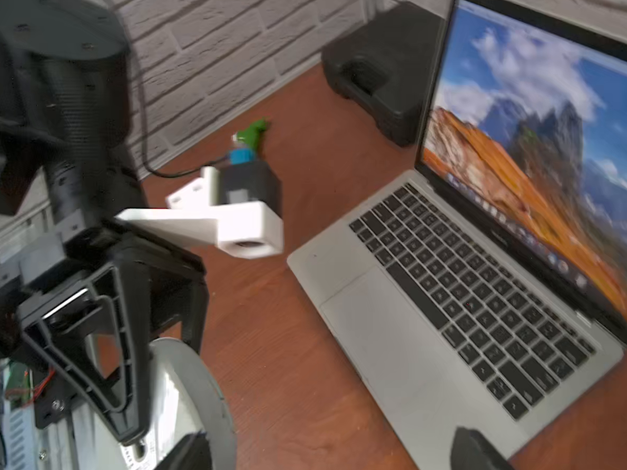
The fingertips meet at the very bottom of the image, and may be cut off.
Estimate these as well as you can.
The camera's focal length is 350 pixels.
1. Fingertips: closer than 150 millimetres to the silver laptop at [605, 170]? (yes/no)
no
